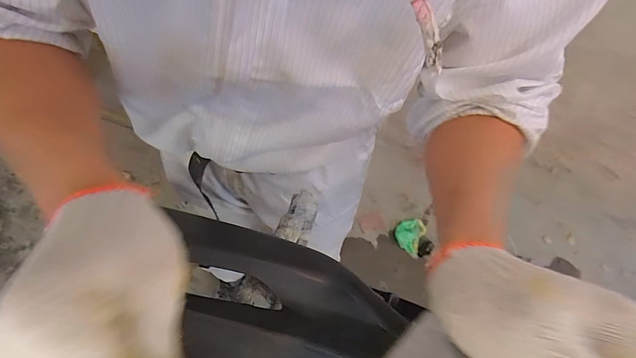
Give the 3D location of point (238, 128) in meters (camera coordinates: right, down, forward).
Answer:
(-0.087, -0.055, 0.402)

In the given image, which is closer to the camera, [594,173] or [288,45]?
[288,45]

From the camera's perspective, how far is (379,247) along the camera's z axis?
1.500 meters

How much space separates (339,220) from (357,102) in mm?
400

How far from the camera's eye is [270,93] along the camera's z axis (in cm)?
34.6

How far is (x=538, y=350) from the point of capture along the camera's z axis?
15.1cm

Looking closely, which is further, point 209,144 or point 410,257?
point 410,257

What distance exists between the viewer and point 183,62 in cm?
29.4

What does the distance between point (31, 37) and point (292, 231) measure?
12.24 inches

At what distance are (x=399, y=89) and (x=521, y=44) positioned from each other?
98 mm

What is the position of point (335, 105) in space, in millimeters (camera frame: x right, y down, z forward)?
(17, -71, 355)

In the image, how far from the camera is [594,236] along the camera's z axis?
1.509 m

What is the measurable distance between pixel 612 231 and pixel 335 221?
1428 millimetres

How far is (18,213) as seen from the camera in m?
1.524

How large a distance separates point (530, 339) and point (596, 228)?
5.635 feet

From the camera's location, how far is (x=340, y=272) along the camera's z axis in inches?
12.22

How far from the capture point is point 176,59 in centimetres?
29.4

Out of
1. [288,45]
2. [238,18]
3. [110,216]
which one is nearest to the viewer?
[110,216]

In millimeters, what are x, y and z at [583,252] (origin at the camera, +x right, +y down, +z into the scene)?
(1083, 300, 1501)

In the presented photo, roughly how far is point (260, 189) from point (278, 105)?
217mm

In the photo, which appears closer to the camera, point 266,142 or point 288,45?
point 288,45

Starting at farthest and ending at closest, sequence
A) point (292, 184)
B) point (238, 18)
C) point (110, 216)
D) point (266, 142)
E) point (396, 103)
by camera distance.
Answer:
point (292, 184), point (266, 142), point (396, 103), point (238, 18), point (110, 216)

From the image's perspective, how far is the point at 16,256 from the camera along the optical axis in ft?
4.628
